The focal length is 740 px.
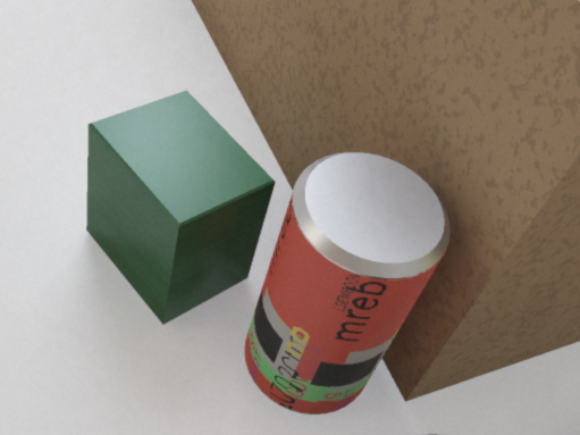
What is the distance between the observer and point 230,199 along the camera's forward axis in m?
0.337

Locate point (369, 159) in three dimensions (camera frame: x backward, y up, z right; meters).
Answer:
(-0.311, 0.024, 0.033)

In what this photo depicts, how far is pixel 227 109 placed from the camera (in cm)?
49.6

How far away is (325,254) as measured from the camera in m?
0.277

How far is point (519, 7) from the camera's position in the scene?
0.851 ft

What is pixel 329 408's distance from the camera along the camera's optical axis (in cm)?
35.8

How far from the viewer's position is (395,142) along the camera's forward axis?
13.64 inches

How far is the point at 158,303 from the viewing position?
373mm

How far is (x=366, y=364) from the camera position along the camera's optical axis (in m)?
0.331

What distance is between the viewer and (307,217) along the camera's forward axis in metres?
0.284

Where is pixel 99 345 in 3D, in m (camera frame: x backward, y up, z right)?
(-0.366, -0.062, -0.092)

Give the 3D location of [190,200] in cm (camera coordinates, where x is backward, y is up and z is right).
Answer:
(-33.2, 0.7, -4.4)
